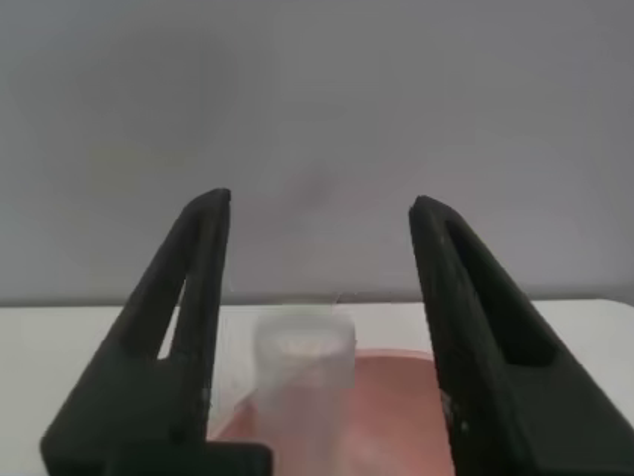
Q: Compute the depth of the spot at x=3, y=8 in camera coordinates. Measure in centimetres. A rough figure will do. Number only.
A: 13
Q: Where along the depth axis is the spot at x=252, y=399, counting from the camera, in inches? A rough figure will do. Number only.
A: 7
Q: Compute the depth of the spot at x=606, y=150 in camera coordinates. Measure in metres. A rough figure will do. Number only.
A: 0.20
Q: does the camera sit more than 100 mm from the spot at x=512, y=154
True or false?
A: true
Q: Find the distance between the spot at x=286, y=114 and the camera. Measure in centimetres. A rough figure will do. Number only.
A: 17
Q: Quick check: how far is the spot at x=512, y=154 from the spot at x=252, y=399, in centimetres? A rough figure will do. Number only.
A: 14
